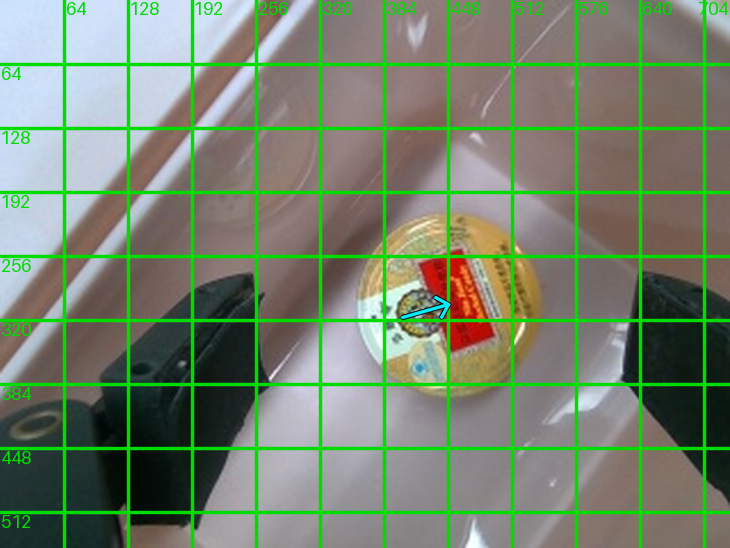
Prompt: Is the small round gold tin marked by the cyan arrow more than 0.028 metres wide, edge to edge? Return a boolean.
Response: true

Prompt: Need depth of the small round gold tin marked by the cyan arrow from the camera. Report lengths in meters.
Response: It's about 0.185 metres away.

